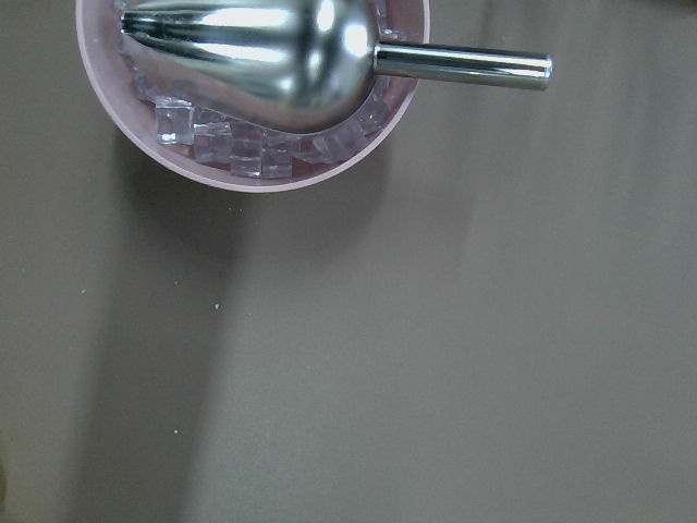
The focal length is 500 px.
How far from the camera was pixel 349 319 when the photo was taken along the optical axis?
0.39 meters

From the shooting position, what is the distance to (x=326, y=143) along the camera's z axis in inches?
12.43

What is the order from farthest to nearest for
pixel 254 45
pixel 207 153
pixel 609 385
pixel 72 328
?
1. pixel 609 385
2. pixel 72 328
3. pixel 207 153
4. pixel 254 45

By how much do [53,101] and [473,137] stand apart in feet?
1.04

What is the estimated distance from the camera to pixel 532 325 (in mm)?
402

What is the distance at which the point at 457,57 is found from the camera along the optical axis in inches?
10.75

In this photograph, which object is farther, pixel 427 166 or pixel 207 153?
pixel 427 166

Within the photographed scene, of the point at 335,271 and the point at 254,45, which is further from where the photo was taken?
the point at 335,271

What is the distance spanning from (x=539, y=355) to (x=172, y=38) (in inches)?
13.52

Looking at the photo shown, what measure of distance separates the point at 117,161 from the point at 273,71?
166mm

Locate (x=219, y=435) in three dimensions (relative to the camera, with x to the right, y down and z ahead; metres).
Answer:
(-0.099, 0.133, 0.383)

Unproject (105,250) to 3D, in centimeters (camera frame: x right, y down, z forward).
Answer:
(-18.2, -0.7, 37.5)

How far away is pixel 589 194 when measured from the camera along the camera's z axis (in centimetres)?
40.5

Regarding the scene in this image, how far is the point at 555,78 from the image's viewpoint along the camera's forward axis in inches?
15.86

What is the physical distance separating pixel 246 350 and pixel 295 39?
0.22 m

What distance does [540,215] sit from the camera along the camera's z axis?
15.84 inches

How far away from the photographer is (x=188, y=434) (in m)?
0.38

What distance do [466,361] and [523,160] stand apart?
0.543ft

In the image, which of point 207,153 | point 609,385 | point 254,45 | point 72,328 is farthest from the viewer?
point 609,385

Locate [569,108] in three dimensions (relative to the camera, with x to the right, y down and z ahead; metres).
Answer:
(0.176, -0.122, 0.404)

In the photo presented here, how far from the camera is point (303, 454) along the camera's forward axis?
0.39 m

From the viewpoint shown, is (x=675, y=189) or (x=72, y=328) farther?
(x=675, y=189)

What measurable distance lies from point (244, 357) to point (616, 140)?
1.127 feet
